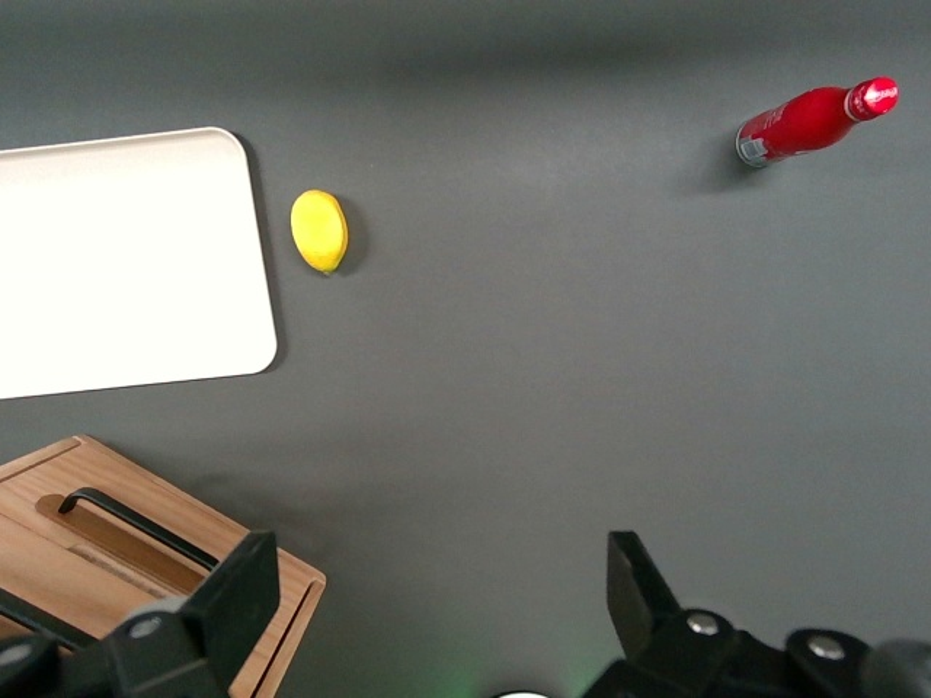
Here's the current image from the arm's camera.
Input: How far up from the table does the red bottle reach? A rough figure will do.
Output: roughly 0.19 meters
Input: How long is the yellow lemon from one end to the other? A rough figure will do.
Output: roughly 0.08 meters
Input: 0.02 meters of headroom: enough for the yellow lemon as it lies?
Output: no
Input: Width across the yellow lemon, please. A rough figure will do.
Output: roughly 0.05 meters
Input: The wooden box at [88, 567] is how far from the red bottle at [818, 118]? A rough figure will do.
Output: roughly 0.75 meters
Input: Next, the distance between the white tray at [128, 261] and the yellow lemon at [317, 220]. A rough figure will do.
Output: roughly 0.23 meters
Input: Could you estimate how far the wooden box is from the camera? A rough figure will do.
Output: roughly 0.50 meters
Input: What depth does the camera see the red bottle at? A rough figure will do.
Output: roughly 0.46 meters
